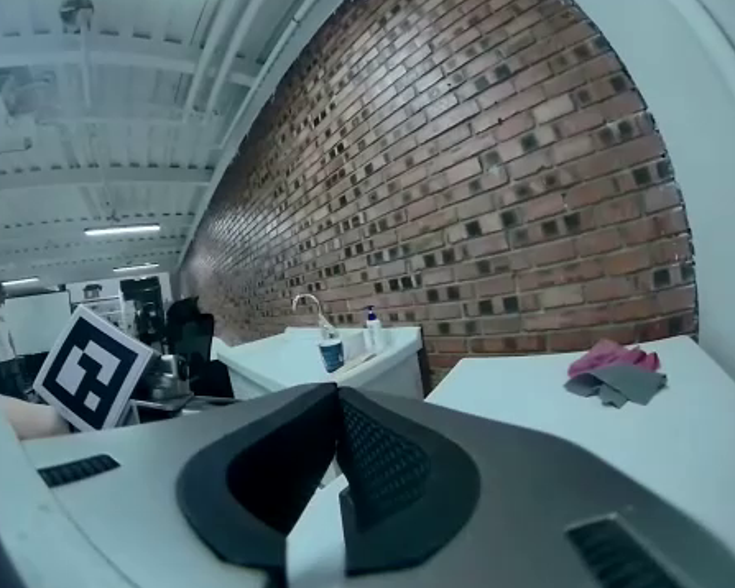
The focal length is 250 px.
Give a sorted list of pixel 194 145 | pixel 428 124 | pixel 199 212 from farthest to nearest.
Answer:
pixel 199 212, pixel 194 145, pixel 428 124

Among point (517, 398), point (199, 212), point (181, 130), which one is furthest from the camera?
point (199, 212)

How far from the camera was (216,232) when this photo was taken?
2.478 metres

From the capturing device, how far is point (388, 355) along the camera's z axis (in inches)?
30.43

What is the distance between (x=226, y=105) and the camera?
161.3cm

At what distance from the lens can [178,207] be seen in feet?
10.073

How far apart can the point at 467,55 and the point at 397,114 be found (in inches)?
12.76

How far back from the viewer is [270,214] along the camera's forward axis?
1520 millimetres

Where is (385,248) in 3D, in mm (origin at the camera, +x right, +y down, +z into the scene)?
(72, -175, 955)

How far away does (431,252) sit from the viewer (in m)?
0.829

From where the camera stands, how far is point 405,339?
2.929ft

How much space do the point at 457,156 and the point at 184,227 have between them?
4398 mm

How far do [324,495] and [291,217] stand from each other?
1337 millimetres

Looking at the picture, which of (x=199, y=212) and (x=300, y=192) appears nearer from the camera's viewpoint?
(x=300, y=192)

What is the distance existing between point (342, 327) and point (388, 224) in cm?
56.2

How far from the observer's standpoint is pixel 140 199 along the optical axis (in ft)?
8.159

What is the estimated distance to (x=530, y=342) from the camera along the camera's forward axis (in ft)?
2.191

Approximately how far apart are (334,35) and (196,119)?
1452mm

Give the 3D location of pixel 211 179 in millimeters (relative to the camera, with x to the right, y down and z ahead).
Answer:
(-1749, -1261, 2282)

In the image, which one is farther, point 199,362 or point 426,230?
point 199,362

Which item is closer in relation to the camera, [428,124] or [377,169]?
[428,124]

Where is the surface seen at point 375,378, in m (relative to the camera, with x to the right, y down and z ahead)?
(0.026, 0.251, 0.728)

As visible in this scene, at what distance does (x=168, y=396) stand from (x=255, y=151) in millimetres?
1930
